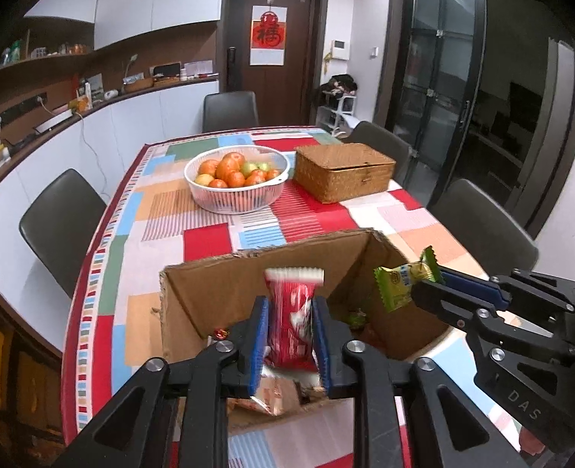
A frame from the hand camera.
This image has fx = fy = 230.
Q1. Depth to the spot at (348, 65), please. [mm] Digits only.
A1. 1816

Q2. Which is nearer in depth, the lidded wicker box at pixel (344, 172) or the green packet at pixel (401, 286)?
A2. green packet

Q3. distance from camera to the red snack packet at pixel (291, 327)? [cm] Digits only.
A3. 10.4

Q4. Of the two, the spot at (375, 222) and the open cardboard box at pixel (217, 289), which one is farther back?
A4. spot at (375, 222)

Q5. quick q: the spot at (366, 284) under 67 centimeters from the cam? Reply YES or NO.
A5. YES

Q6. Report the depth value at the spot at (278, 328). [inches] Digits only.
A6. 4.1

